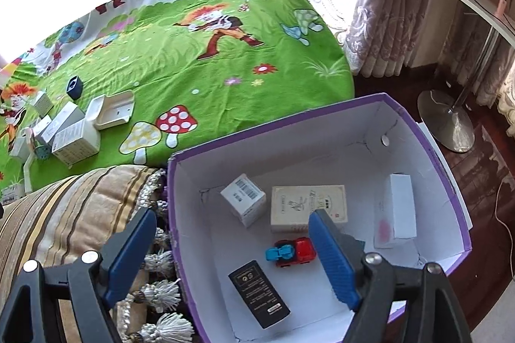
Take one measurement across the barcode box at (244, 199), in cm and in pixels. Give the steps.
Real size ≈ 3.8 cm
Edge pixels: (234, 209), (259, 188)
Apparent size = √((259 − 234)² + (209 − 188)²) = 33 px
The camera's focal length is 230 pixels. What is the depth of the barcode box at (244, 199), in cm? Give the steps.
Distance = focal length × real size / apparent size = 230 × 3.8 / 33 = 26.5 cm
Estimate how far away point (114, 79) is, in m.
0.395
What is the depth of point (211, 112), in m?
0.301
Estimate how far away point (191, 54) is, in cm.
39.1
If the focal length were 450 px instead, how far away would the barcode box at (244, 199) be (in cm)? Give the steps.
Distance = focal length × real size / apparent size = 450 × 3.8 / 33 = 51.8 cm
